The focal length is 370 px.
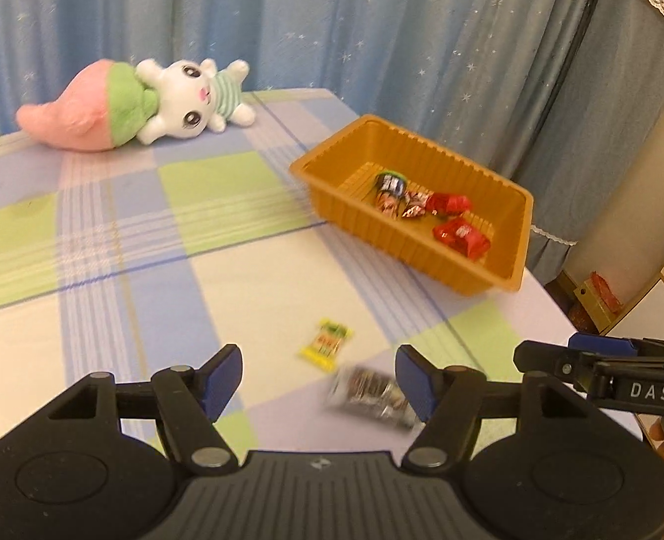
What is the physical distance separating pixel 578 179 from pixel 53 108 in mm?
1432

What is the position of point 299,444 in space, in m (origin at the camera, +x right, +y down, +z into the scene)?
(-0.024, 0.134, 0.263)

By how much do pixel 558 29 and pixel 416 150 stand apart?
0.982 m

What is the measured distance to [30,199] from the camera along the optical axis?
1.200 feet

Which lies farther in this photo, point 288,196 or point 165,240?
point 288,196

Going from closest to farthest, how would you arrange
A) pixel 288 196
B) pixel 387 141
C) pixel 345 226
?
pixel 345 226 < pixel 288 196 < pixel 387 141

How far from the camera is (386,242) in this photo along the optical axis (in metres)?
0.399

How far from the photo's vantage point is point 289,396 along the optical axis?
0.289 m

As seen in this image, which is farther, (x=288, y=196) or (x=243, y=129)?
(x=243, y=129)

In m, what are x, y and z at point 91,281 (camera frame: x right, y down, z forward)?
(-0.241, 0.013, 0.316)

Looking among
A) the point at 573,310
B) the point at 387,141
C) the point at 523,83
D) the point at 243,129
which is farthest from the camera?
the point at 573,310

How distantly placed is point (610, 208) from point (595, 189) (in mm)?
315

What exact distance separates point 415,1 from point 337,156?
631mm

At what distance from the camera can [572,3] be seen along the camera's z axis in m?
0.788

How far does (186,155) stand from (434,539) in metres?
0.530

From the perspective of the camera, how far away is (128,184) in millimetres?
419

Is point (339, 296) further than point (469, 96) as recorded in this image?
No

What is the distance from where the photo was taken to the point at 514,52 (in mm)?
960

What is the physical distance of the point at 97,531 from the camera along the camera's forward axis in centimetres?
3.6

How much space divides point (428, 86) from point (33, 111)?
0.895 m

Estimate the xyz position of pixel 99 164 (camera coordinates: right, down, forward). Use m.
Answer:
(-0.329, -0.148, 0.435)

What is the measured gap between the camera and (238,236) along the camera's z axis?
0.396m

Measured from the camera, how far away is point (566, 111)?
0.982 m
